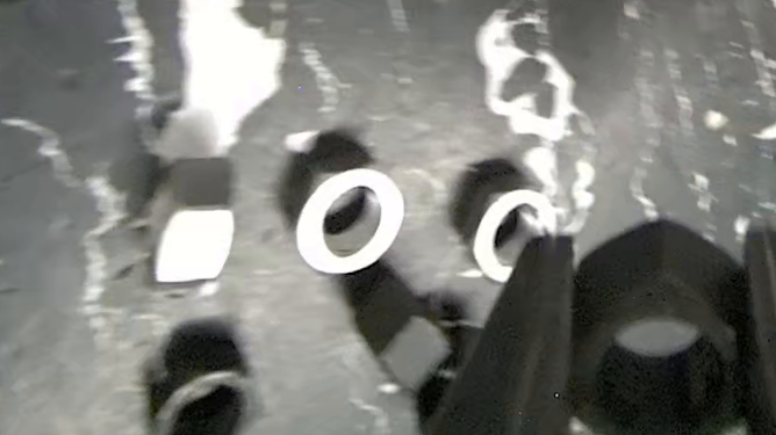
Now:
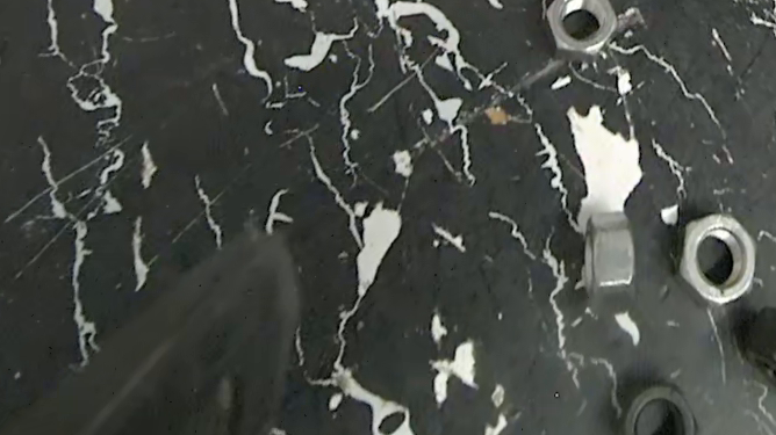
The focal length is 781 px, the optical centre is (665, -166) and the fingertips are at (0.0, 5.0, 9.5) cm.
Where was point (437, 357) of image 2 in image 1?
out of view
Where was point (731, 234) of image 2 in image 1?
[381, 193]
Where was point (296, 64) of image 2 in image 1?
out of view
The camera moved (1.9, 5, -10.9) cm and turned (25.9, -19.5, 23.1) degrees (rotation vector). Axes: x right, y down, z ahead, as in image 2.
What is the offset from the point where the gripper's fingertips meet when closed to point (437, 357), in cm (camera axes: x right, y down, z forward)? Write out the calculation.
In image 1: out of view, so can't triangulate
Estimated depth ≈ 22.9 cm
Right of the camera ≈ -6.7 cm
Down from the camera ≈ 14.4 cm
From the fingertips = (right, down, depth) − fingertips = (-6.7, 14.4, 22.9) − (0.0, 5.0, 9.5) = (-6.7, 9.4, 13.4) cm
Is that point where the fingertips would close? no
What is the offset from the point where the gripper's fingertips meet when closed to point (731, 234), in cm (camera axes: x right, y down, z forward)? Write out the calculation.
In image 1: (381, 193)
Lens distortion: small
Corrected for the turn = (381, 193) rotated by (-25.9, 19.5, -23.1) degrees = (911, 819)
Parallax in y = 819 − 234 = 585 px
Pixels from centre = 819 − (-166) = 985 px
Depth = (focal length × move down − pixels from centre × move ahead) / parallax = (781 × 5 − 985 × (-10.9)) / 585 = (3905 − (-10736.5)) / 585 = 14641.5 / 585 = 25.0 cm
Right of the camera ≈ 2.1 cm
Down from the camera ≈ 12.1 cm
From the fingertips = (right, down, depth) − fingertips = (2.1, 12.1, 25.0) − (0.0, 5.0, 9.5) = (2.1, 7.1, 15.5) cm
Is that point where the fingertips would close? no
